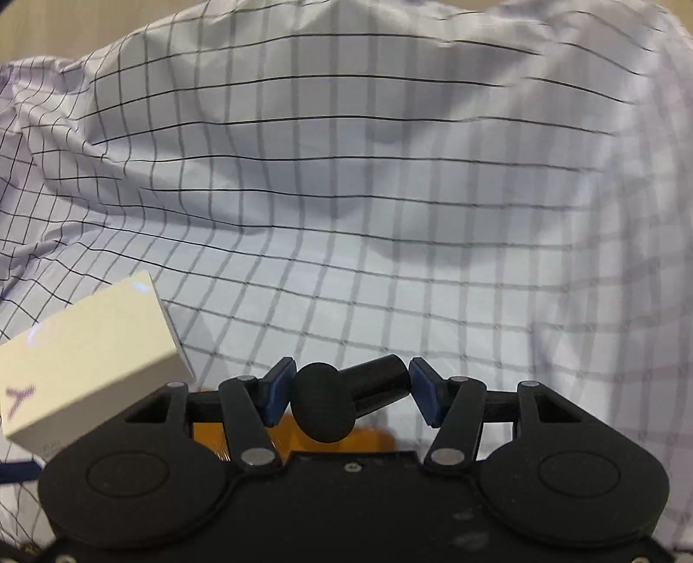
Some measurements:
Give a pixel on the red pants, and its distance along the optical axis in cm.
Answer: red pants not found
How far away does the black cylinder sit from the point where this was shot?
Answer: ~12.6 cm
